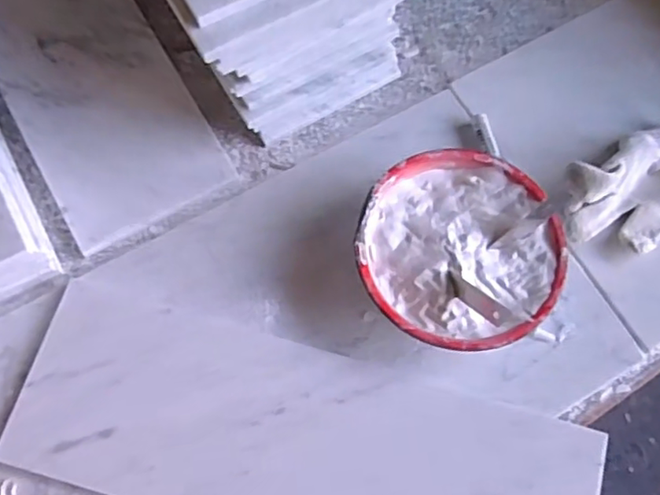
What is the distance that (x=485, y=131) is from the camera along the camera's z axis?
0.57m

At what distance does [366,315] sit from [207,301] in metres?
0.14

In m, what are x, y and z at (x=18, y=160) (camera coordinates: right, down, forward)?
(-0.288, -0.079, 0.572)

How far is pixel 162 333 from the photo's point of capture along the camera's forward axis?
0.50 m

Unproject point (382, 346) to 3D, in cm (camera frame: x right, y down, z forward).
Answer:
(4.4, 8.4, 50.5)

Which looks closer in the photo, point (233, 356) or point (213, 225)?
point (233, 356)

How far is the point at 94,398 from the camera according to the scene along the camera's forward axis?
47.6 cm

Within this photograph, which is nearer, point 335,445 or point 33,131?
point 335,445

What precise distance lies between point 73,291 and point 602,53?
21.99 inches

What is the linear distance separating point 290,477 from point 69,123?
0.38 metres

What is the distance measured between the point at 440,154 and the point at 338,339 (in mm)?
179

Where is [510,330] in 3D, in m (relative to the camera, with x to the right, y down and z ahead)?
(0.140, 0.065, 0.465)

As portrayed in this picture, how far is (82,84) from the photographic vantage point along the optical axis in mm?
586

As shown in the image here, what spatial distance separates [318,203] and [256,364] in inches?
5.98

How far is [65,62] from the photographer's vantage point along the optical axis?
1.950 ft

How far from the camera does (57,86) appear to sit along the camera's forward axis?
23.04 inches

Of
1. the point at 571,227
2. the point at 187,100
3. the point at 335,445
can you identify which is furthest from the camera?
the point at 187,100

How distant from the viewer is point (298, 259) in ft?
1.73

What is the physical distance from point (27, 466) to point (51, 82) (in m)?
0.35

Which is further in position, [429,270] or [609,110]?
[609,110]

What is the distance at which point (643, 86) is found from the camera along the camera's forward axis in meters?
0.60

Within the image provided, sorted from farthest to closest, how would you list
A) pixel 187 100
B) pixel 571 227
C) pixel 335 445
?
1. pixel 187 100
2. pixel 571 227
3. pixel 335 445

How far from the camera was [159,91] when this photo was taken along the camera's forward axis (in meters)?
0.58
